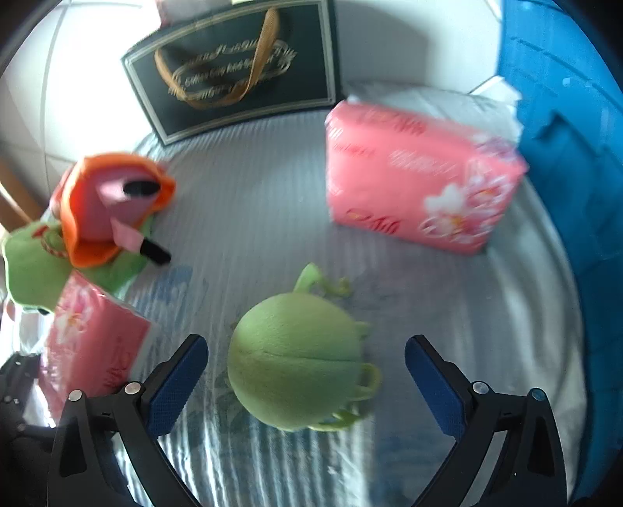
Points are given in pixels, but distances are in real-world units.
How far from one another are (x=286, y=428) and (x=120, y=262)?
19.7cm

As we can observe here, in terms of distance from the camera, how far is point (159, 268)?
182 mm

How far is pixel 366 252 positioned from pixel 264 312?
0.09 meters

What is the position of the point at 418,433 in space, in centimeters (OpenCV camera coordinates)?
(6.5, 9.6, 10.3)

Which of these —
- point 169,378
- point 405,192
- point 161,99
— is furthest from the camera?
point 161,99

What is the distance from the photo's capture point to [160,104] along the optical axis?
0.23 m

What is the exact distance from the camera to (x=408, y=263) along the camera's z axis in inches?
6.15

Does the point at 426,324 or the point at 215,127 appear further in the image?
the point at 215,127

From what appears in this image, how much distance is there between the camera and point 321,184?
204 mm

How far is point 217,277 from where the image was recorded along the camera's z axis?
170mm

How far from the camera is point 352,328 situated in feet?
0.34

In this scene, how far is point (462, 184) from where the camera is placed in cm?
10.3

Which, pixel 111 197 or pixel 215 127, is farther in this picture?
pixel 215 127

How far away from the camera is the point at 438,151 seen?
3.81 inches

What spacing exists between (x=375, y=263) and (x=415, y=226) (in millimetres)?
38

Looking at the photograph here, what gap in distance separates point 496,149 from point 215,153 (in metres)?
0.28

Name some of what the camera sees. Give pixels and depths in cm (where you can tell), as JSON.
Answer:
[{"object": "round green plush", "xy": [295, 359], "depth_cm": 8.9}, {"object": "blue container", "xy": [564, 175]}]

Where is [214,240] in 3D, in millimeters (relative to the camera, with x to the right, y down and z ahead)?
(-77, -21, 188)
